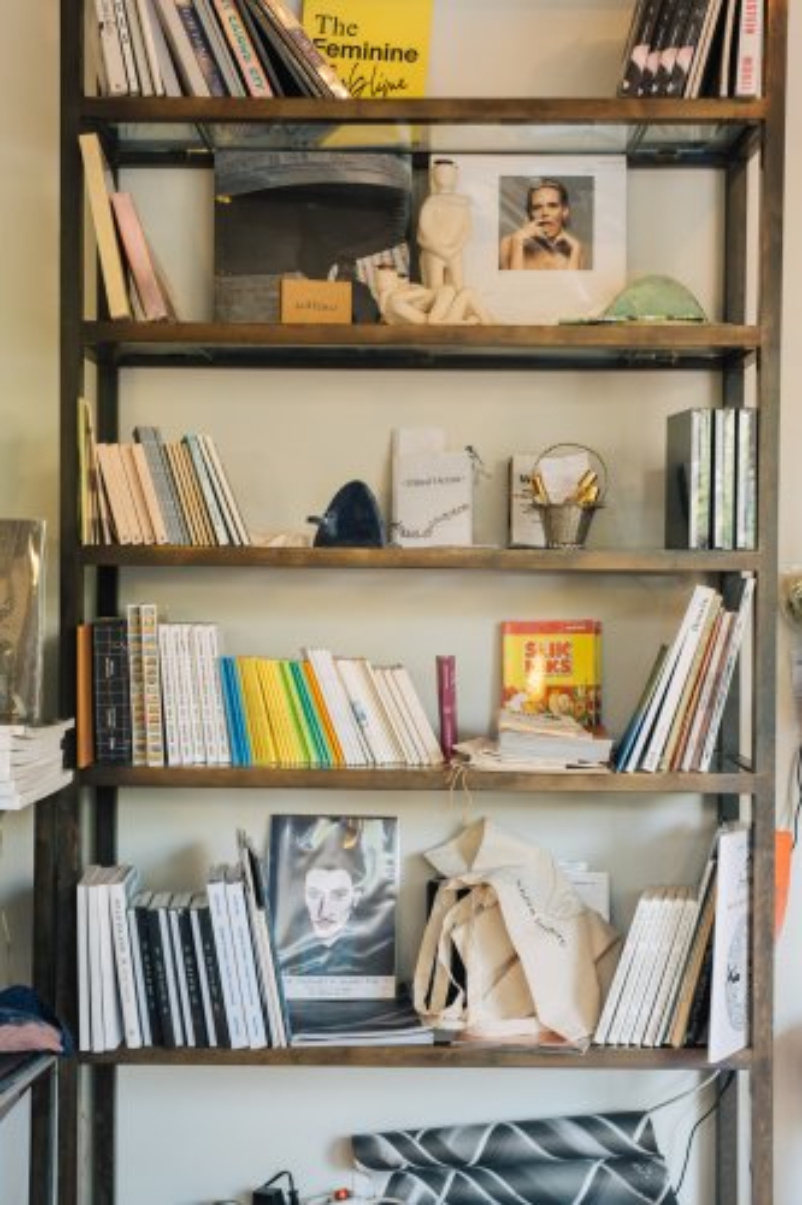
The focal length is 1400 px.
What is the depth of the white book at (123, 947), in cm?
219.7
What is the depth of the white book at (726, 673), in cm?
219.7
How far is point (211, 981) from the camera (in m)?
2.199
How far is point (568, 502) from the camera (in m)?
2.277
